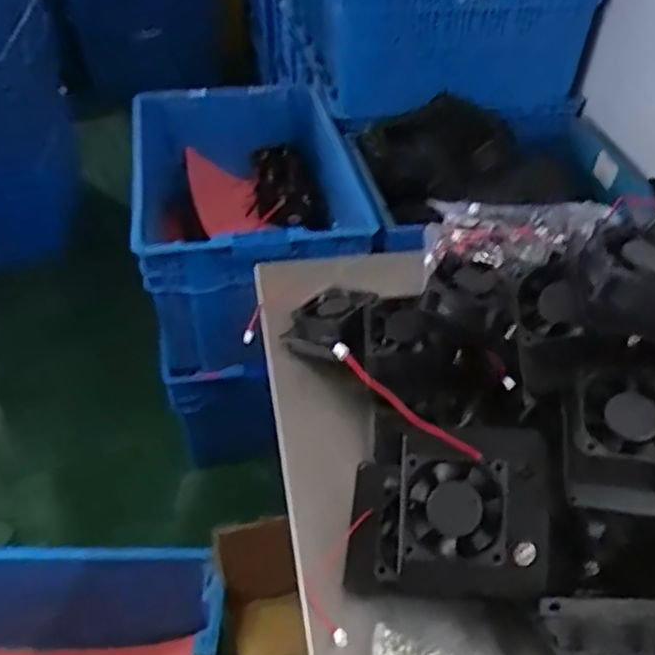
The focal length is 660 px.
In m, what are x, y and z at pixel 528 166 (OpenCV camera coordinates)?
(0.407, -0.326, 1.335)

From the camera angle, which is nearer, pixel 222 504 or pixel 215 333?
pixel 215 333

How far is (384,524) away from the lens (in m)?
0.447

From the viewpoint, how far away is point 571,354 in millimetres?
414

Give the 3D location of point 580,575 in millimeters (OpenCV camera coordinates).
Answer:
(161, 158, 412)

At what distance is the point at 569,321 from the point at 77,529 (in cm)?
127.7

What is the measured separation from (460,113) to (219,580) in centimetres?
98.0

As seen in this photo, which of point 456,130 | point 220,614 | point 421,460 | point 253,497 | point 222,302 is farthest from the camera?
point 253,497

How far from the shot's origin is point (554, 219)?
1.996 ft

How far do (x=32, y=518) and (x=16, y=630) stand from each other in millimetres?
361

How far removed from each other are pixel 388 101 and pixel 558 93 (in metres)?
0.371

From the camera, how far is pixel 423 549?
1.274 ft

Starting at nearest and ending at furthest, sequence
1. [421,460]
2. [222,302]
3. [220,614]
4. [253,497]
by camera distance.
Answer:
[421,460] → [220,614] → [222,302] → [253,497]

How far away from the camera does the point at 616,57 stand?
1429 mm

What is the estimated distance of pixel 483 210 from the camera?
627 mm

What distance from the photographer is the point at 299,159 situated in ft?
4.829

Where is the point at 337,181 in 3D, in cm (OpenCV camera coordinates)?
(2.1, -29.6, 135.3)

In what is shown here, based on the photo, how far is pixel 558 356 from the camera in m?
0.421

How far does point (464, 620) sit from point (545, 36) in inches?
49.37

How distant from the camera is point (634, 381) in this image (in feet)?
1.301

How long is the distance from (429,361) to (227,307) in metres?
0.710

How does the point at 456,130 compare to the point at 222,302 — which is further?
the point at 456,130

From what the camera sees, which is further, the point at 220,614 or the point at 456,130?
the point at 456,130
